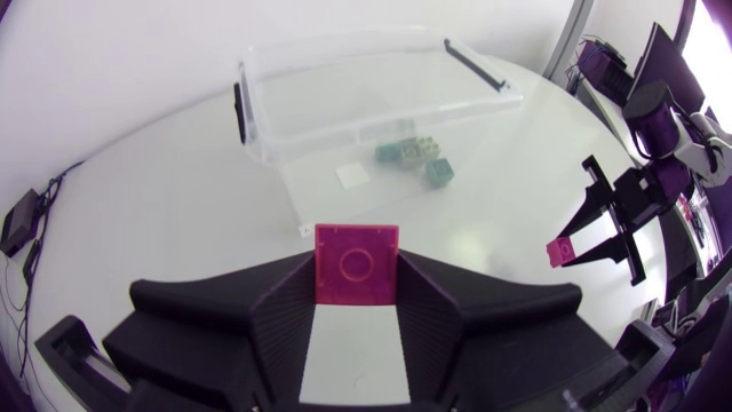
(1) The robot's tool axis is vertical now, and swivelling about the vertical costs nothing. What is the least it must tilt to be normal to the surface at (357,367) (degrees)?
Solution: about 0 deg
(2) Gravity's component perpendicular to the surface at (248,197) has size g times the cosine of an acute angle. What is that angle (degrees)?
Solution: about 0 deg
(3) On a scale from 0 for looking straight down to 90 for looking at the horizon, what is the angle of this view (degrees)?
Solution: about 32 deg
